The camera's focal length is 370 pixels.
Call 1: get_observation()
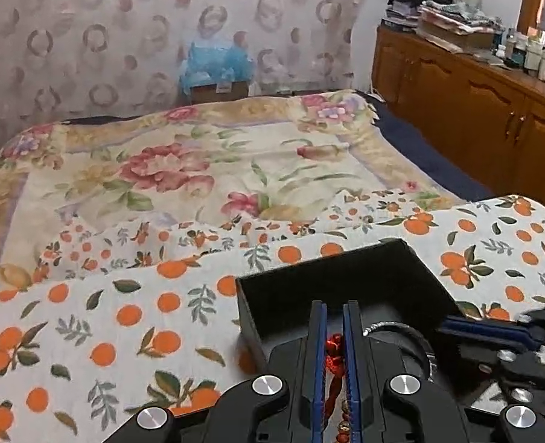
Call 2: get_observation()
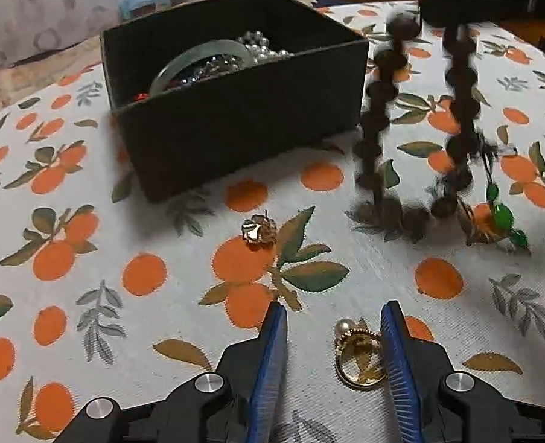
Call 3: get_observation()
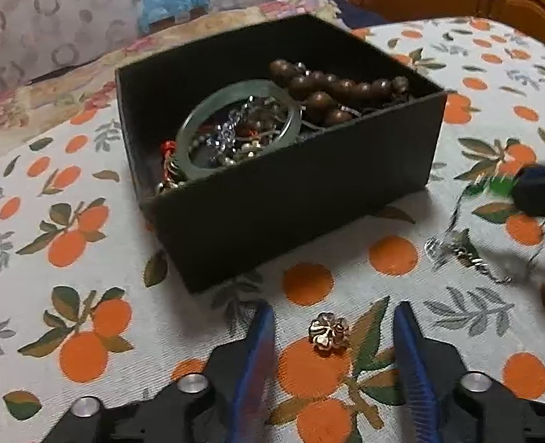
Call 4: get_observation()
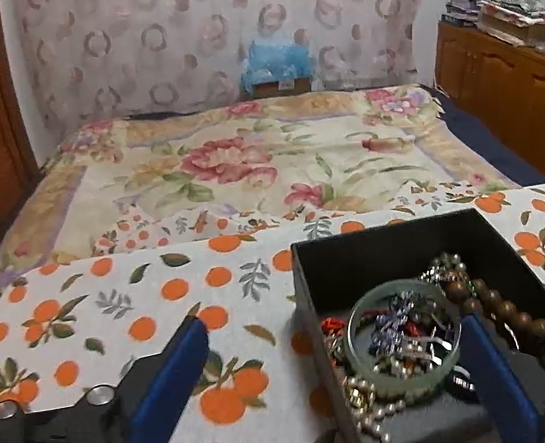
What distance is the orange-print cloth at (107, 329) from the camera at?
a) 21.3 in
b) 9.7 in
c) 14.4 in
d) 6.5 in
b)
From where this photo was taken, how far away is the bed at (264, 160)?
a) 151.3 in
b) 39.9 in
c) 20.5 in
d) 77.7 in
b)
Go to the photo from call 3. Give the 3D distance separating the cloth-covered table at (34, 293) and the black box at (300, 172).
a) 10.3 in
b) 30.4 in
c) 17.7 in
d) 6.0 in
d)
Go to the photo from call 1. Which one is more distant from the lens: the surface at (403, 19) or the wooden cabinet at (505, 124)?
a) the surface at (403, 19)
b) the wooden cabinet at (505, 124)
a)
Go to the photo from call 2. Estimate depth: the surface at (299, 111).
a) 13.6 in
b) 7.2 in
b)
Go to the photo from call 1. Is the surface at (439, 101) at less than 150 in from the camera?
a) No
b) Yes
b)
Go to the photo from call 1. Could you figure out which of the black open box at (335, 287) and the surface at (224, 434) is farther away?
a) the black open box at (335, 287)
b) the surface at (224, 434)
a)
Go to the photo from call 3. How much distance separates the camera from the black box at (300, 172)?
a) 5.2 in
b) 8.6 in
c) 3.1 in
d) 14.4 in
a)
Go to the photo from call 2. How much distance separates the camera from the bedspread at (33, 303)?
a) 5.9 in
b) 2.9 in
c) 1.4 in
a)
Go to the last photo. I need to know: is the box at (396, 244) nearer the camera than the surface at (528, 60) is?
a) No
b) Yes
b)
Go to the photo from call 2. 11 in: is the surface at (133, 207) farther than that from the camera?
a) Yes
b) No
b)
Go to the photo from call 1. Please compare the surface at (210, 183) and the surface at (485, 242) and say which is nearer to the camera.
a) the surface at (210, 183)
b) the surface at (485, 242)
b)
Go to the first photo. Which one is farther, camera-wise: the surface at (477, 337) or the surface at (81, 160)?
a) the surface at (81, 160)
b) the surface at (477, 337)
a)
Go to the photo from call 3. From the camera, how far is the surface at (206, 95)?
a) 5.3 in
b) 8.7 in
b)
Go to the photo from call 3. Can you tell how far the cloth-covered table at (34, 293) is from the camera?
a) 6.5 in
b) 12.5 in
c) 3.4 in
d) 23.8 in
a)
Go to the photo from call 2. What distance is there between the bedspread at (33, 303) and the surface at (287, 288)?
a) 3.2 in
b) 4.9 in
b)
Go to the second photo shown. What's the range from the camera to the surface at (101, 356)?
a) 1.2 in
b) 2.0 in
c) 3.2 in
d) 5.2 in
d)
